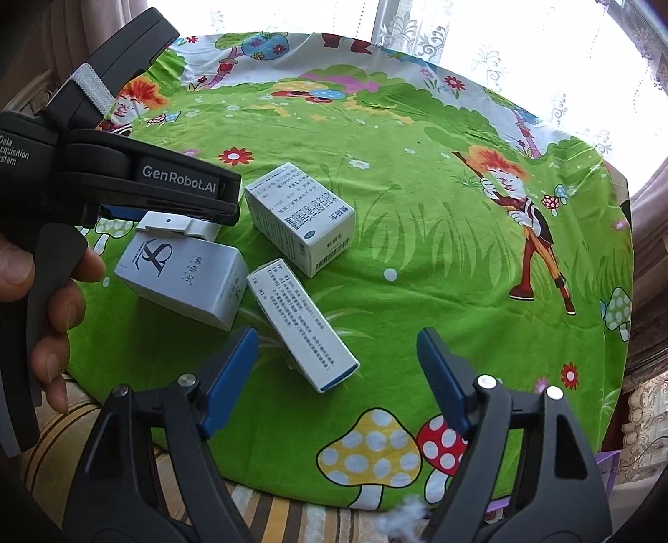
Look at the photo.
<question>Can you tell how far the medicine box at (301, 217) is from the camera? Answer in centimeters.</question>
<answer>15.0 cm</answer>
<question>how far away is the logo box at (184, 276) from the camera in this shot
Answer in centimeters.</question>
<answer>12.7 cm</answer>
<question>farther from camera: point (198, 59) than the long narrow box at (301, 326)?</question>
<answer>Yes</answer>
